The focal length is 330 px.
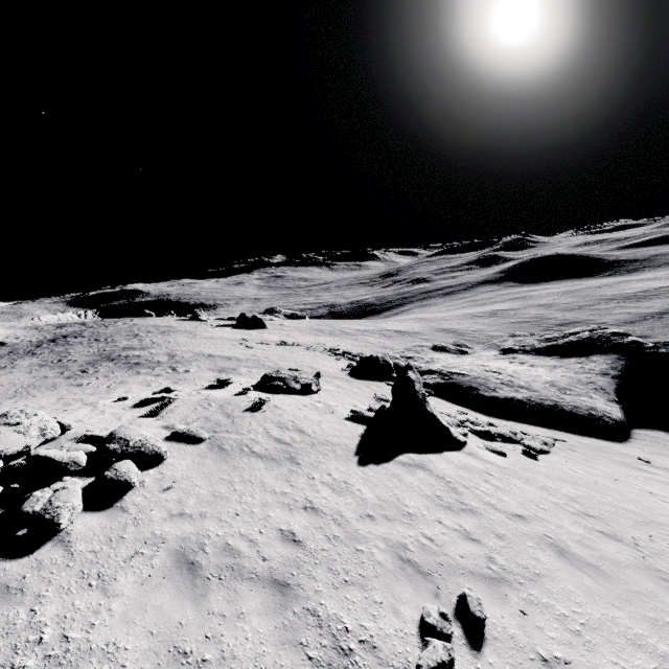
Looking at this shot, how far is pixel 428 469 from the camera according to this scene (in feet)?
35.5

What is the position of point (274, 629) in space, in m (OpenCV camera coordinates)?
(-0.94, 4.64, 5.25)

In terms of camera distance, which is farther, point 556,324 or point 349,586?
point 556,324

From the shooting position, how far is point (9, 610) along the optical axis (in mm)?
4812

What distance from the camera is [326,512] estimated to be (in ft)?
26.6

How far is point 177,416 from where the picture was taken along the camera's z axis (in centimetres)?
1257

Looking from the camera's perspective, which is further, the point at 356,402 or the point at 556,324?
the point at 556,324

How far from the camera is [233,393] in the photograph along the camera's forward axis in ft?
51.2

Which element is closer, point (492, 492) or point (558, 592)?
point (558, 592)

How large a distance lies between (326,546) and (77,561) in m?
4.51

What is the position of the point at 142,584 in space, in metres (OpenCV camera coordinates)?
(-3.22, 4.20, 5.61)

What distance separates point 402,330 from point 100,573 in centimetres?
5829

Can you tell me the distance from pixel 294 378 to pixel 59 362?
2679 centimetres

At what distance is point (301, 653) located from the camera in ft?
16.4

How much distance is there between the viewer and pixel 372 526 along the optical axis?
7.91 m

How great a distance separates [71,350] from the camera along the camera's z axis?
3669 centimetres

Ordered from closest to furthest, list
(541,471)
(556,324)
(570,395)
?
1. (541,471)
2. (570,395)
3. (556,324)

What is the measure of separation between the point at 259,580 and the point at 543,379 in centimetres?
2725

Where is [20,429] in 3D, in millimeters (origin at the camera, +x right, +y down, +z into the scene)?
(-7982, 2404, 8500)

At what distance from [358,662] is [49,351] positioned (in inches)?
1830

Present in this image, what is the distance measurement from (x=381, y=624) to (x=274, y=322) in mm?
68185

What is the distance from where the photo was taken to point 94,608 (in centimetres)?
507

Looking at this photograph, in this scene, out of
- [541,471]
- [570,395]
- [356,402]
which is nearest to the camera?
[541,471]
